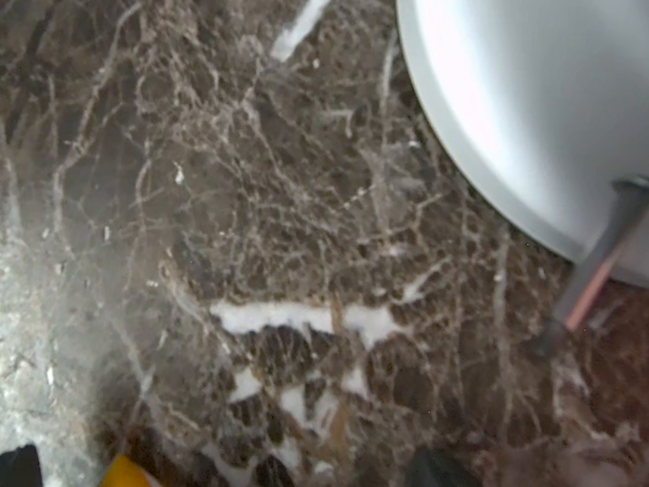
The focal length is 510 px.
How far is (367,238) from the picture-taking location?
114 millimetres

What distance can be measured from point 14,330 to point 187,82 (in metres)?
0.065

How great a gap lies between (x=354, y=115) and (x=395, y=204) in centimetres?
2.0

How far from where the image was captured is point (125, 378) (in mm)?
109

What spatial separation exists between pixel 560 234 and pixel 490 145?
0.020 meters

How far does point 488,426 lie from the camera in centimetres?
11.8

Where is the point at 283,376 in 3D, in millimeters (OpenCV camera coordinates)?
(-10, 26, 113)

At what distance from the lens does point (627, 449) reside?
0.121 metres

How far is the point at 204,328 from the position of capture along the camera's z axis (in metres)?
0.111

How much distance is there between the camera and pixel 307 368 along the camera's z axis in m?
0.113

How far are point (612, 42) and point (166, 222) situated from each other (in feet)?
0.270

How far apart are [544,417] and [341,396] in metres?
0.041

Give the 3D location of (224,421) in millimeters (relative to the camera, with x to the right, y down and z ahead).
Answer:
(-22, 35, 112)

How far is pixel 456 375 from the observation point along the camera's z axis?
0.117m

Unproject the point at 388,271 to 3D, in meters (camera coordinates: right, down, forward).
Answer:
(0.012, 0.005, 0.115)

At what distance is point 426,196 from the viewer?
116 mm

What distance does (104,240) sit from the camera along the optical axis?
0.107m

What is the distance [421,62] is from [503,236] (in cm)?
3.9
